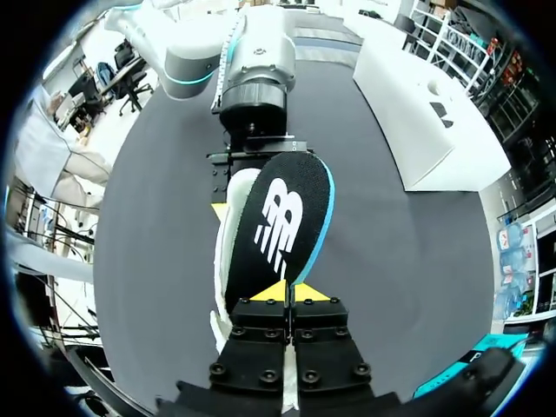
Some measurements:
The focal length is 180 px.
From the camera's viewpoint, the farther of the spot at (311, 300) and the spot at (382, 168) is the spot at (382, 168).
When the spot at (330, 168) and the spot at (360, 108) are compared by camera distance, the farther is the spot at (360, 108).
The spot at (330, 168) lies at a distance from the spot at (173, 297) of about 0.330 m.
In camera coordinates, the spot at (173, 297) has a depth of 0.217 m.
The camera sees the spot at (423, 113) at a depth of 0.191 m.
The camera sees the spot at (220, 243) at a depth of 0.169 m.
